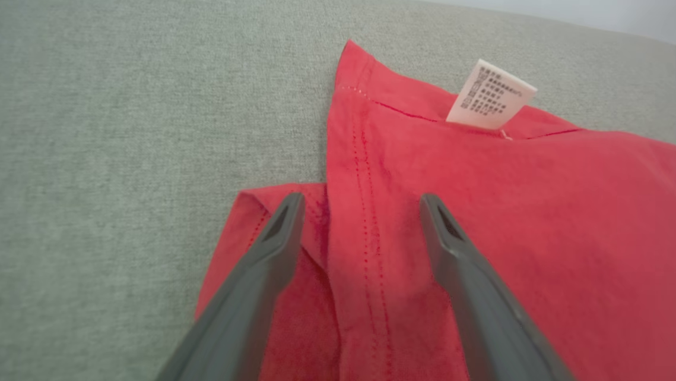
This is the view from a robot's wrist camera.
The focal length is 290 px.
How far does the camera sit from pixel (286, 100)?

14.7 cm.

Checking: how far is pixel (304, 340) from my camera right now?

9.1 cm.

please estimate depth for pixel (367, 48)

18.4 cm.

what is distance between pixel (187, 88) and pixel (45, 323)

10.5 cm.

Is pixel (187, 88) or is pixel (499, 308) the farther one from the camera?

Pixel (187, 88).

